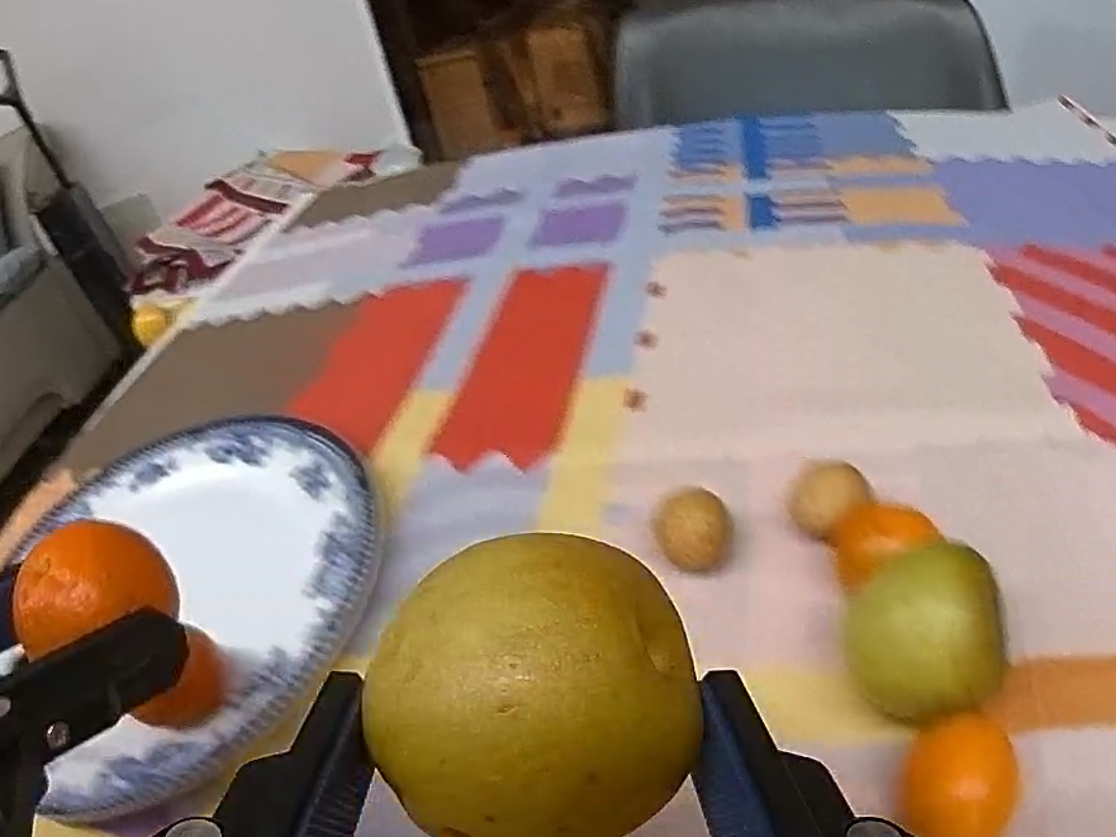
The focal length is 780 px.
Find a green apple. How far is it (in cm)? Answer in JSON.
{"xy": [925, 628], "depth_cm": 17.2}
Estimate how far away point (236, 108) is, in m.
1.600
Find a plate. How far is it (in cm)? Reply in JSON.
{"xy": [253, 521], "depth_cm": 32.8}
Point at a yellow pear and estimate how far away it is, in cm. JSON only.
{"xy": [528, 694], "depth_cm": 9.5}
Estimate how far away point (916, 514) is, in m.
0.218
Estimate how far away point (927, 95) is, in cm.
58.0
